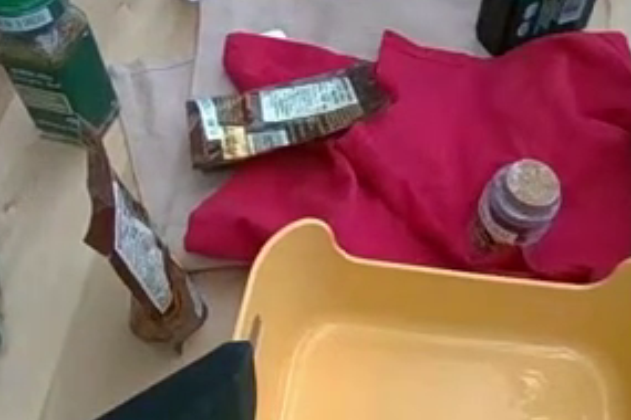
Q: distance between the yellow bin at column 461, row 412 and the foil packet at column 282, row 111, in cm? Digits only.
21.7

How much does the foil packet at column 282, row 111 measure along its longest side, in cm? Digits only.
12.7

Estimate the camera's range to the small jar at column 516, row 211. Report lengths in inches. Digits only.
15.3

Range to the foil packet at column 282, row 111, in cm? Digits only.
45.7

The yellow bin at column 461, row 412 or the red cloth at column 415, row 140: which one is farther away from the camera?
red cloth

